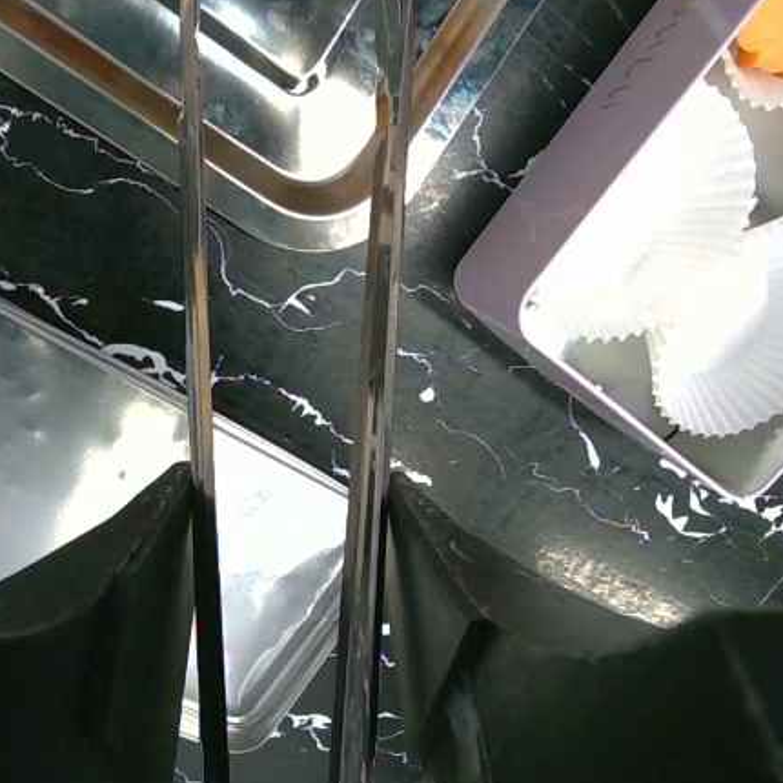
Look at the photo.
**Is a small rightward camera yaw a good way to centre the paper cup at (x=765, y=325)?
[a] no
[b] yes**
b

**If the box at (x=709, y=0) were nudged toward the picture's centre line, which way would it travel, right or left?
[a] right
[b] left**
b

**If a left-to-right scan line sweeps across the photo, does it pass the gripper before or after the paper cup?
[a] before
[b] after**
a

